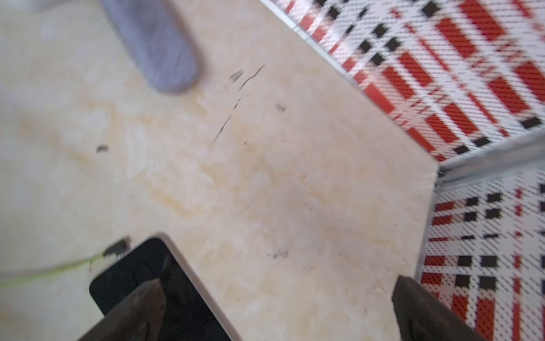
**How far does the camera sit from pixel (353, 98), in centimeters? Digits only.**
43.1

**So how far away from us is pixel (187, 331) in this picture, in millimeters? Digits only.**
239

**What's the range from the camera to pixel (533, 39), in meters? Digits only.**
0.301

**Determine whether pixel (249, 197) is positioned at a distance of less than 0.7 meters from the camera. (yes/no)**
Yes.

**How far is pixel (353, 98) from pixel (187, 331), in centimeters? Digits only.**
40.0

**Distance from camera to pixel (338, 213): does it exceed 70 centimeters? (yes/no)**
No.

